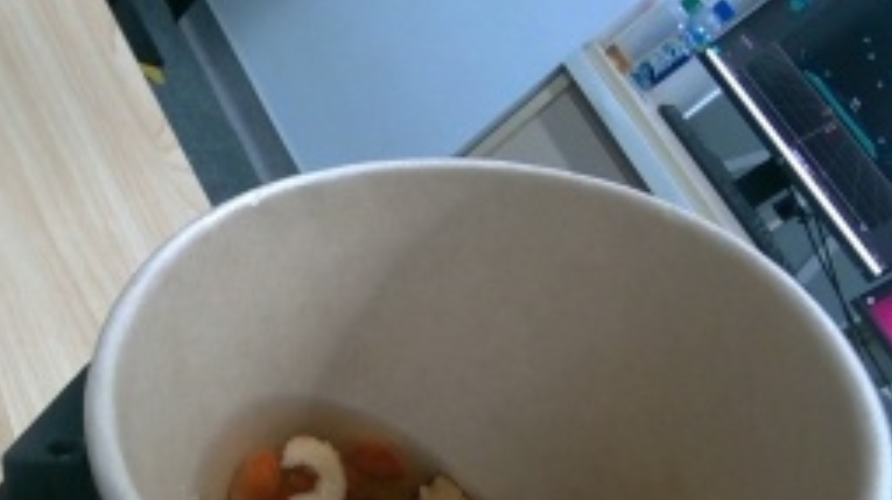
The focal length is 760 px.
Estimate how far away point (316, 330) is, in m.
0.110
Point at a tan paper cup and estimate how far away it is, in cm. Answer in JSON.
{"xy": [491, 305], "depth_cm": 11.4}
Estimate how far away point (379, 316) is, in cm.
11.5
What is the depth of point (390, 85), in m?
1.548
